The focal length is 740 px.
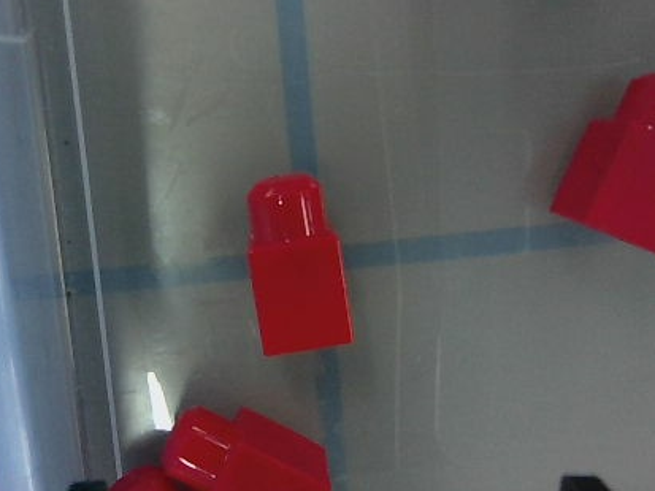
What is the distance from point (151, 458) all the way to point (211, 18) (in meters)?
0.170

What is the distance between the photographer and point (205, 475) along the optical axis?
256 millimetres

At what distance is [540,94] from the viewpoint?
27.7 centimetres

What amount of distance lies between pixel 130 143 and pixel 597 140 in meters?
0.166

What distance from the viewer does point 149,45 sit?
0.258 m

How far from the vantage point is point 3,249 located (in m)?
0.237

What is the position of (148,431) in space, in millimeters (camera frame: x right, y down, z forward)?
(-70, 73, 285)

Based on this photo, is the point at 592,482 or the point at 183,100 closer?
the point at 592,482

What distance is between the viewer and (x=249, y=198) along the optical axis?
250 mm

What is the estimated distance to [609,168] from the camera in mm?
249

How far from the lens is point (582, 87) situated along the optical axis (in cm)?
27.8

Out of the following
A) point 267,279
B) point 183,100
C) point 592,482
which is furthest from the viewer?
point 183,100

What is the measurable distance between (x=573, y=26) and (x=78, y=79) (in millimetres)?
180

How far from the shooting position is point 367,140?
0.274m

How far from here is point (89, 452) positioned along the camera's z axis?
0.934 feet

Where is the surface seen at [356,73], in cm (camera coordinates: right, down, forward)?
(1.0, -6.3, 26.8)

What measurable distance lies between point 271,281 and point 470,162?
0.301ft

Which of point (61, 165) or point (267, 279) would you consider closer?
point (267, 279)

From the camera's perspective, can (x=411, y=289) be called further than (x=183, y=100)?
Yes

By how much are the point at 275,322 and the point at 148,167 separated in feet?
0.251

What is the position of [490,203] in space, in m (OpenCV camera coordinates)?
(0.061, -0.016, 0.283)

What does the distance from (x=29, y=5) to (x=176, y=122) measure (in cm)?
6.5

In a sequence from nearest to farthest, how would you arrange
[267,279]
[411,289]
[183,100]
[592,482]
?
[592,482] < [267,279] < [183,100] < [411,289]
